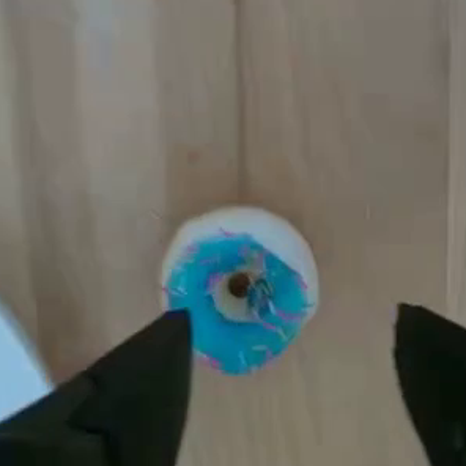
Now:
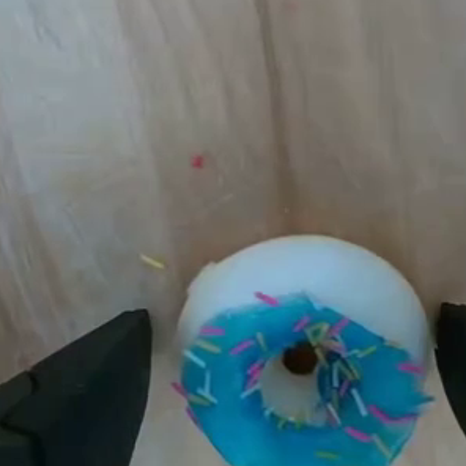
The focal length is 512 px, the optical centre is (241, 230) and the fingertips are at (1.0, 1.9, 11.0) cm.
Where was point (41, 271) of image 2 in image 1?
[84, 217]
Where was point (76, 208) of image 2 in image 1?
[114, 181]
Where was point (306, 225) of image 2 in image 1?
[250, 198]
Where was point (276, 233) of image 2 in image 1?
[232, 201]
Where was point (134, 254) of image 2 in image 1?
[144, 211]
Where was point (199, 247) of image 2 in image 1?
[184, 206]
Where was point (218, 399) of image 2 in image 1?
[188, 293]
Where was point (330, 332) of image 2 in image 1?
[259, 258]
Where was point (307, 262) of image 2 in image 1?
[249, 219]
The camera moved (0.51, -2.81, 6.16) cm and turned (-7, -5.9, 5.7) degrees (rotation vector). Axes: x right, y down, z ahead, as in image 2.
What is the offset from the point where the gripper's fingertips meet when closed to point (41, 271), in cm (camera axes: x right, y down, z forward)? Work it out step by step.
Match in image 1: (84, 217)
Lens distortion: small
With the camera's turn undone = (84, 217) rotated by (7, 5.9, -5.7) degrees = (135, 168)
Parallax in y = 168 - 271 = -103 px
Pixels from centre = 168 - 230 = -62 px
Depth = (focal length · move down - pixels from centre · move ahead) / parallax = (512 · (-2.81) - (-62) · 6.16) / (-103) = (-1438.72 - (-381.92)) / (-103) = -1056.8 / (-103) = 10.3 cm
Right of the camera = (x - centre x) · depth / focal length = (41 - 241) · 10.3 / 512 = -4.0 cm
Down from the camera = (y - centre y) · depth / focal length = (271 - 230) · 10.3 / 512 = 0.8 cm
Offset = (right, down, depth) - fingertips = (-4.0, 0.8, 10.3) - (1.0, 1.9, 11.0) = (-5.0, -1.1, -0.7) cm
Is that point where the fingertips would close? no
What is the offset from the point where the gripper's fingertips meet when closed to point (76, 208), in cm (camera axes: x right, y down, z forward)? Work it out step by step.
Match in image 1: (114, 181)
Lens distortion: small
With the camera's turn undone = (114, 181) rotated by (7, 5.9, -5.7) degrees = (160, 129)
Parallax in x = 160 - 76 = 84 px
Pixels from centre = 160 - 241 = -81 px
Depth = (focal length · move right - pixels from centre · move ahead) / parallax = (512 · 0.51 - (-81) · 6.16) / 84 = (261.12 - (-498.96)) / 84 = 760.08 / 84 = 9.0 cm
Right of the camera = (x - centre x) · depth / focal length = (76 - 241) · 9.0 / 512 = -2.9 cm
Down from the camera = (y - centre y) · depth / focal length = (208 - 230) · 9.0 / 512 = -0.4 cm
Offset = (right, down, depth) - fingertips = (-2.9, -0.4, 9.0) - (1.0, 1.9, 11.0) = (-3.9, -2.3, -2.0) cm
Is that point where the fingertips would close? no
